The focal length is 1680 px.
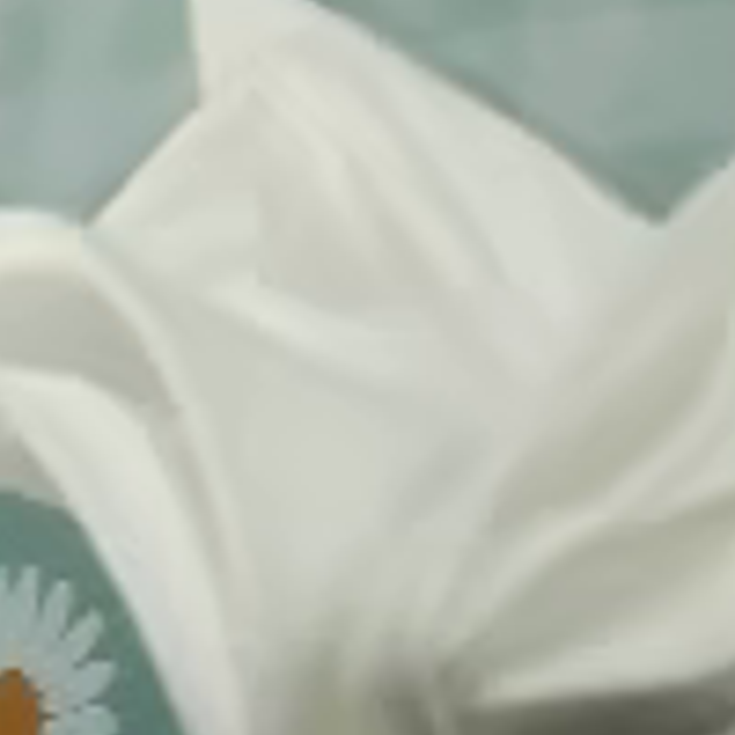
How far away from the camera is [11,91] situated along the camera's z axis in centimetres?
69.9

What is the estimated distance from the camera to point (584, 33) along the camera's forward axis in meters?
0.511

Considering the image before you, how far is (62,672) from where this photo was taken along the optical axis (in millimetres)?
611

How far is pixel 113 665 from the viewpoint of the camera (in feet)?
1.951

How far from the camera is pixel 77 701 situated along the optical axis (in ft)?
1.979

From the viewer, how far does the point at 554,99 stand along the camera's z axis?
0.514 meters

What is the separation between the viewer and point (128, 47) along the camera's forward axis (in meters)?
0.653

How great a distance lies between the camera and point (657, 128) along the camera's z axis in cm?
48.7

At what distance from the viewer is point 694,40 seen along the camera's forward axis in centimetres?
48.6
